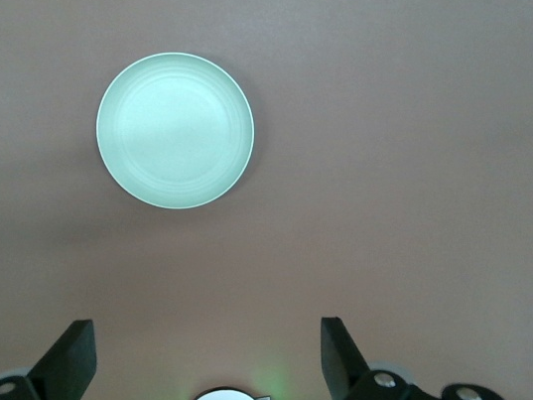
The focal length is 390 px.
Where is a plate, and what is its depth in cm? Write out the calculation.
Pixel: (175, 119)
Edge pixels: (96, 130), (253, 130)
Span in pixels = 253 − 96 = 157 px
Real span ≈ 22.5 cm
Depth = focal length × real span ÷ span in pixels = 390 × 22.5 ÷ 157 = 55.9 cm
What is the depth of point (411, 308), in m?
0.674
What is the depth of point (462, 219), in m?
0.634
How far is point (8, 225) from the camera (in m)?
0.592
